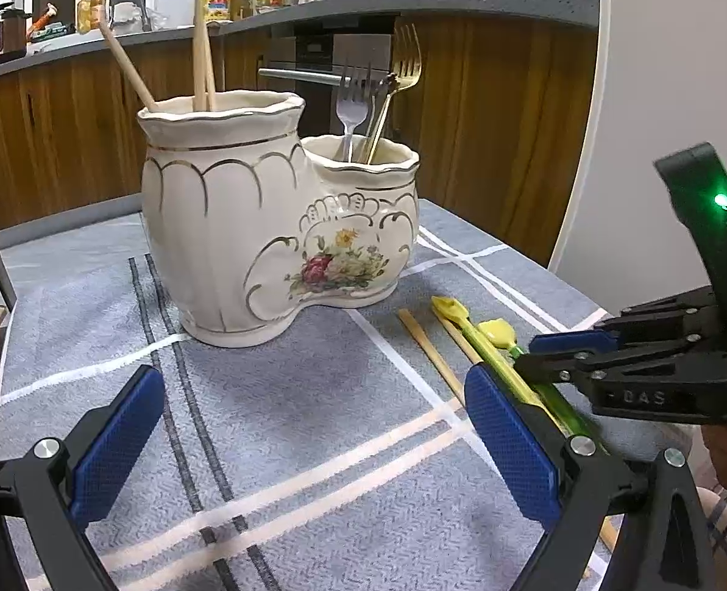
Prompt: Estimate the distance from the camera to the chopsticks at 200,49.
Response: 16.0 centimeters

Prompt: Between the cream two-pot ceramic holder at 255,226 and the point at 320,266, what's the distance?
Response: 5.7 centimeters

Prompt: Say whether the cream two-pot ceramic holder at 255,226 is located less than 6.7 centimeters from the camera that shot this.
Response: No

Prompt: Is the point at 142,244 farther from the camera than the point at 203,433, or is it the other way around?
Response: The point at 142,244

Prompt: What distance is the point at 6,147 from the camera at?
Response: 86.0 centimeters

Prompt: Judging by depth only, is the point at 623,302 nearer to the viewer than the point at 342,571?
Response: No

